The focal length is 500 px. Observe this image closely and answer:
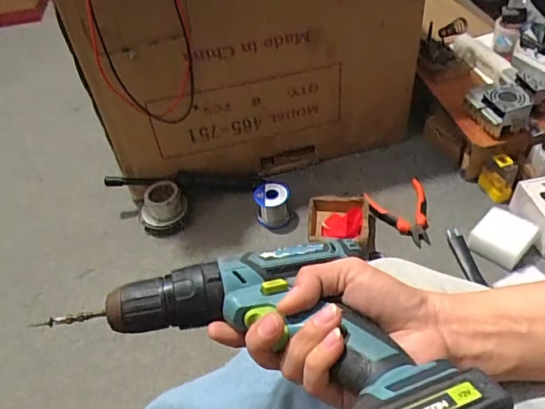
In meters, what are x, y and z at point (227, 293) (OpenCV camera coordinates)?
(-0.033, 0.064, 0.363)

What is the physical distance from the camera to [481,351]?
0.325 m

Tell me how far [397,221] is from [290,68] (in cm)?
33.8

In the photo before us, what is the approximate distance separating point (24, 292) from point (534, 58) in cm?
101.3

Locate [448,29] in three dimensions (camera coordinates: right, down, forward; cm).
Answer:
(37.3, -37.2, 106.0)

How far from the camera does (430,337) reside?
12.78 inches

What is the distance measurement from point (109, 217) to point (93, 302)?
18.4 cm

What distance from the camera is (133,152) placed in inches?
37.64

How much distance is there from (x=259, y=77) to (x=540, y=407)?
0.681 metres

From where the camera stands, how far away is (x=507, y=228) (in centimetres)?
83.6

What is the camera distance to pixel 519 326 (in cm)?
32.6

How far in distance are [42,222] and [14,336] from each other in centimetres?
25.5

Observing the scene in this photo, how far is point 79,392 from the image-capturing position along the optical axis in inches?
29.73

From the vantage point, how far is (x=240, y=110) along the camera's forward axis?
0.920 meters

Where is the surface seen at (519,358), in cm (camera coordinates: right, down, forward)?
(16.0, 9.9, 32.3)

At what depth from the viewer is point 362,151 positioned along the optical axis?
1.064m

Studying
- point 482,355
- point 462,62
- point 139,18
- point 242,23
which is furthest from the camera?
point 462,62

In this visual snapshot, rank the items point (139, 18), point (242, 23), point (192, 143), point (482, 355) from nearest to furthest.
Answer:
1. point (482, 355)
2. point (139, 18)
3. point (242, 23)
4. point (192, 143)

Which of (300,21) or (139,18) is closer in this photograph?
(139,18)

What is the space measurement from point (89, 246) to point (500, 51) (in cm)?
93.3

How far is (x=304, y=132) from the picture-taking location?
1.014 m

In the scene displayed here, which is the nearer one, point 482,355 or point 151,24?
point 482,355
